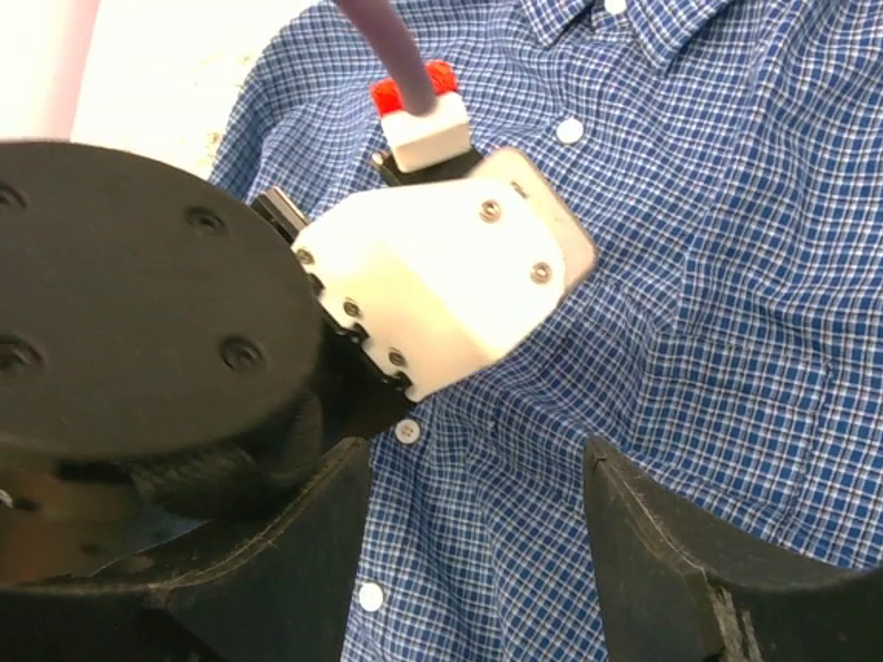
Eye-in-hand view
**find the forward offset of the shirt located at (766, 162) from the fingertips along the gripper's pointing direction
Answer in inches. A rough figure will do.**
The shirt located at (766, 162): 5 in.

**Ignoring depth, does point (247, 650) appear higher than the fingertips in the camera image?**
No.

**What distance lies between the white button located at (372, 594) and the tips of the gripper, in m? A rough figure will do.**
Approximately 0.17 m.

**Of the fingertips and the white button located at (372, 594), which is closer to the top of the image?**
The fingertips are nearer the top of the image than the white button located at (372, 594).

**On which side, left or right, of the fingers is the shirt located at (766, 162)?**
Easy: right.

